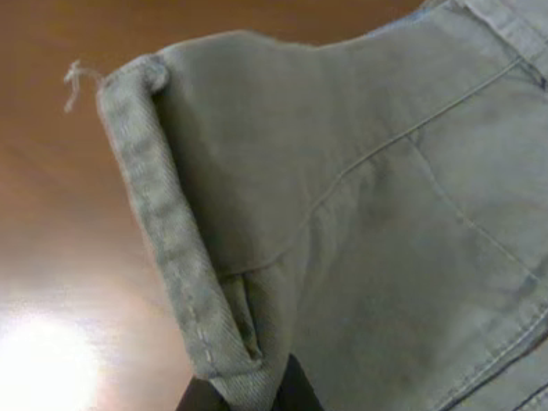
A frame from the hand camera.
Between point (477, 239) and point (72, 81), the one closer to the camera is point (477, 239).
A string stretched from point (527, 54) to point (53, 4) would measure 29.4 centimeters.
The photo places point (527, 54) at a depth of 19.5 centimeters.
